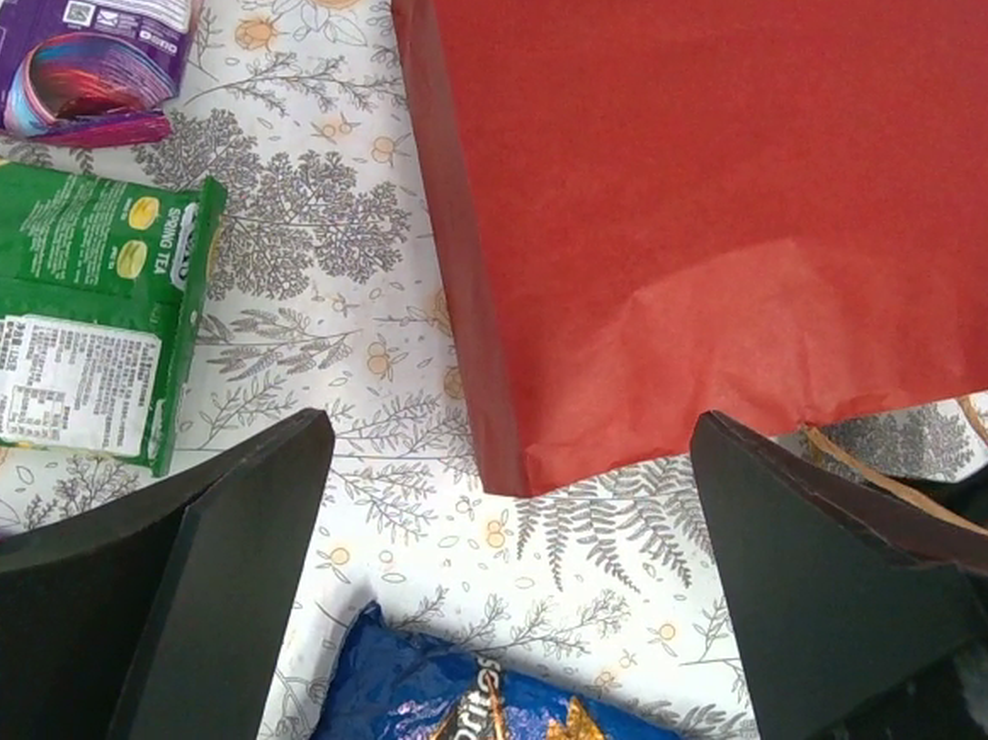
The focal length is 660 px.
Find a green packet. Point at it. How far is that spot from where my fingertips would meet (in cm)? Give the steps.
Where the fingertips would meet: at (509, 423), depth ≈ 14.9 cm
Green packet: at (92, 264), depth ≈ 29.7 cm
Forward = object depth - fingertip depth = 29.7 - 14.9 = 14.8 cm
Right of the fingertips ≈ -19.3 cm
Down from the fingertips ≈ -5.3 cm
Distance = √(forward² + right² + down²) = √(14.8² + (-19.3)² + (-5.3)²) = 24.9 cm
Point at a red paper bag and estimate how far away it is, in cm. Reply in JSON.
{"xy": [743, 165], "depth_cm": 26.5}
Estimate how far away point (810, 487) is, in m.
0.099
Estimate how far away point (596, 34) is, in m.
0.263
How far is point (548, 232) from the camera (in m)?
0.246
